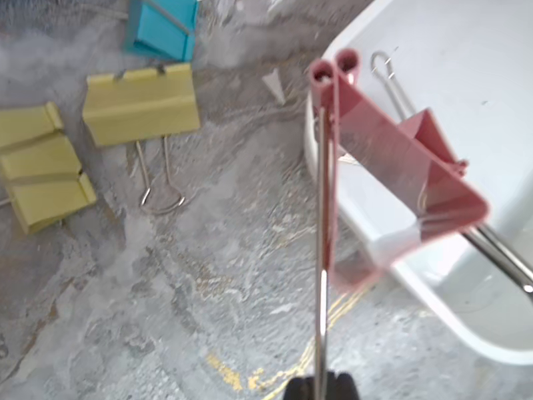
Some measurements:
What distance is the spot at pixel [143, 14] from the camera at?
About 8.4 inches.
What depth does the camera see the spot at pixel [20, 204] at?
About 8.1 inches.
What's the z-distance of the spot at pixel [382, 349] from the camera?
About 9.6 inches.
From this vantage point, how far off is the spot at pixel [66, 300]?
About 9.0 inches.
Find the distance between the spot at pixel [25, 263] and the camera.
About 8.9 inches.
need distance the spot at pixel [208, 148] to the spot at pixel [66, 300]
About 3.6 inches.
